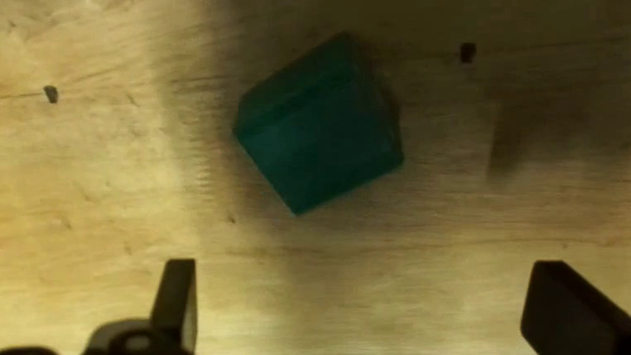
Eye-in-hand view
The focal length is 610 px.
| the small dark green block measured width | 4.1 cm. |
